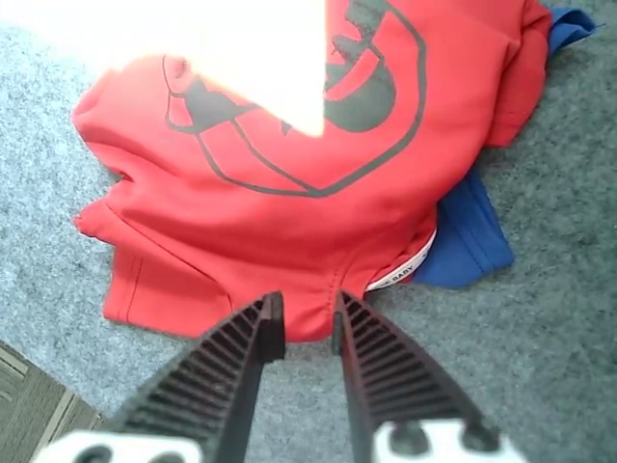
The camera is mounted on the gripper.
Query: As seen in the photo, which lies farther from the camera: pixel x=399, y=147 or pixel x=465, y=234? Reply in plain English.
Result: Farther: pixel x=465, y=234
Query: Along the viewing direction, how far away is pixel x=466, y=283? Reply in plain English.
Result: Maybe 0.238 m.
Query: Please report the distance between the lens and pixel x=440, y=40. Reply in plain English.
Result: It's roughly 0.203 m from the lens.
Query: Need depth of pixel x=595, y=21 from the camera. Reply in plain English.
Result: Depth: 0.229 m.
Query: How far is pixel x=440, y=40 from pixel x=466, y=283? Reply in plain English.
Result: Roughly 0.124 m.
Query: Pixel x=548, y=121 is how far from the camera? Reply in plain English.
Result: It's about 0.235 m away.
